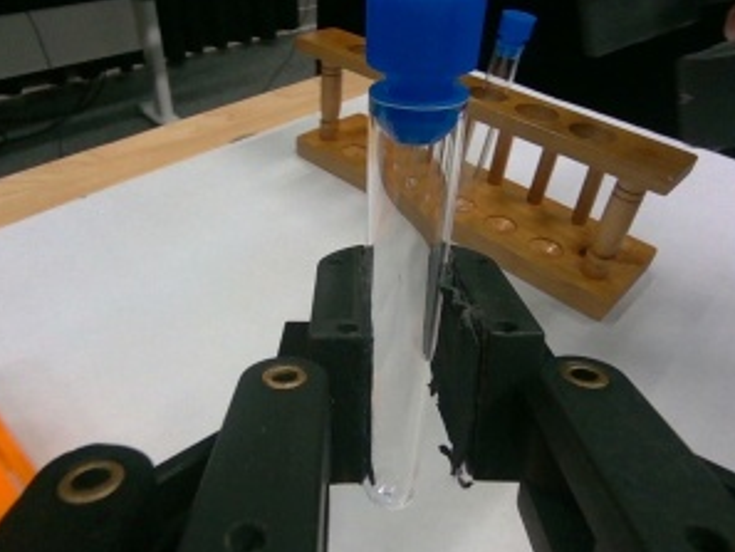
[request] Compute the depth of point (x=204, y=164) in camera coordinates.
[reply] 38.1 cm
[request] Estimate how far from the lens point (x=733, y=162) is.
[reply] 43.6 cm
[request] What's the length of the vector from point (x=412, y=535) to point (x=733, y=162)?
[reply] 41.3 cm
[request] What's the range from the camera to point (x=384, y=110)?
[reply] 6.5 cm
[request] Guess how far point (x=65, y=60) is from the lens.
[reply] 150.5 cm
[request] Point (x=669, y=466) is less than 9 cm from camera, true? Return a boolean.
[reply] true
